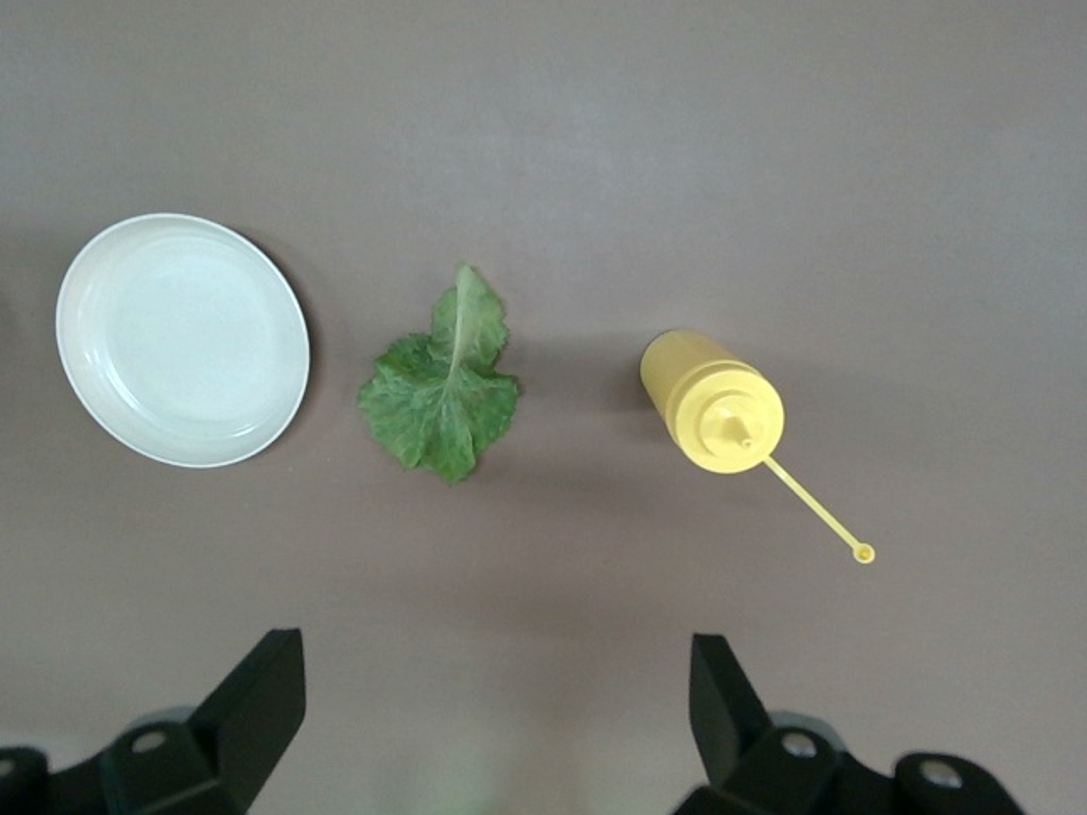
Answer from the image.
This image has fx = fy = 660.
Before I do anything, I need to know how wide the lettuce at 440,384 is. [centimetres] 14.0 centimetres
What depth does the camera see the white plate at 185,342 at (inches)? 20.6 inches
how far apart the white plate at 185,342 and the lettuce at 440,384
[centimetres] 21.0 centimetres
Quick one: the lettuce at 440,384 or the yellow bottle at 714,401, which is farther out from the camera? the lettuce
